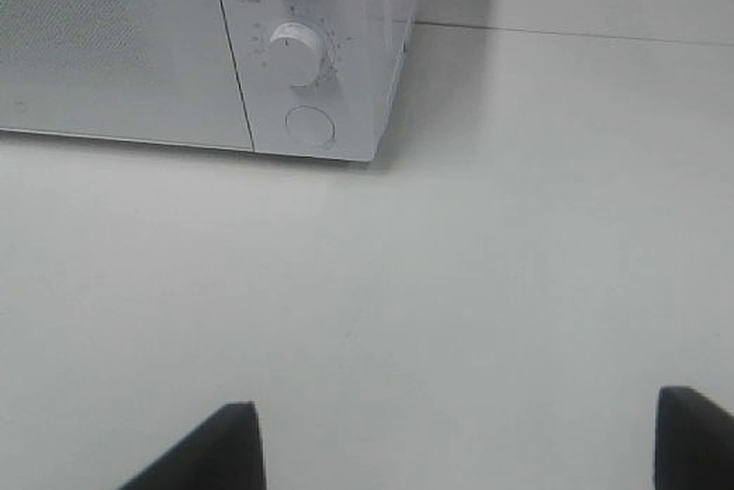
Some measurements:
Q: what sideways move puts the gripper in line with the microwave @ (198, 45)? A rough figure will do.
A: 16 centimeters left.
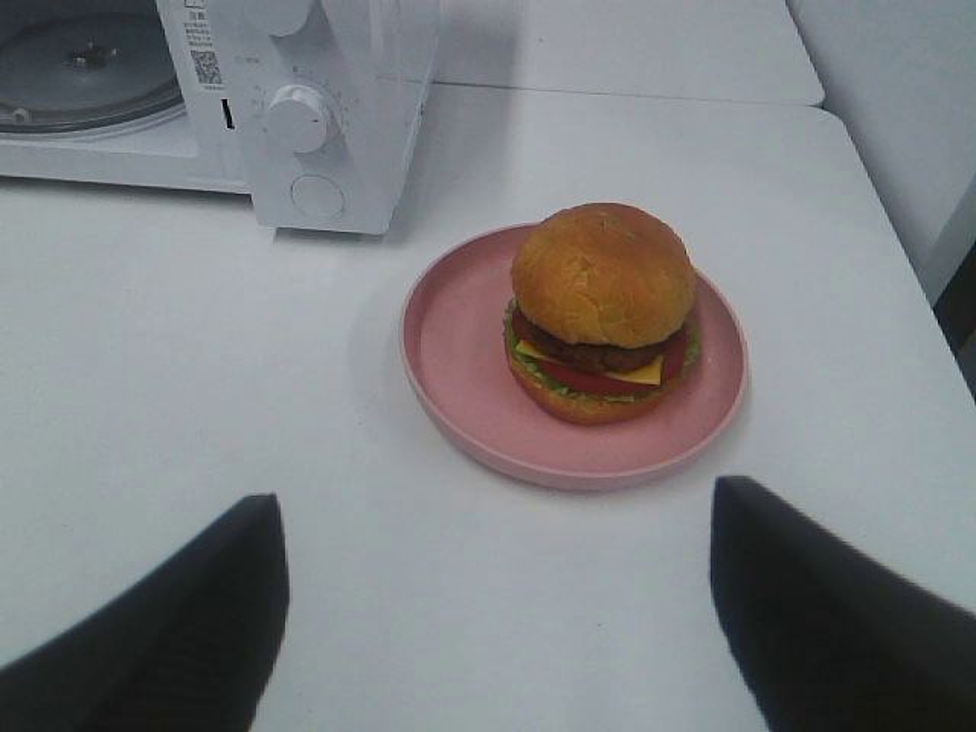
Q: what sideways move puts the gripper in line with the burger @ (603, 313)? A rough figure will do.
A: 7 centimeters right.
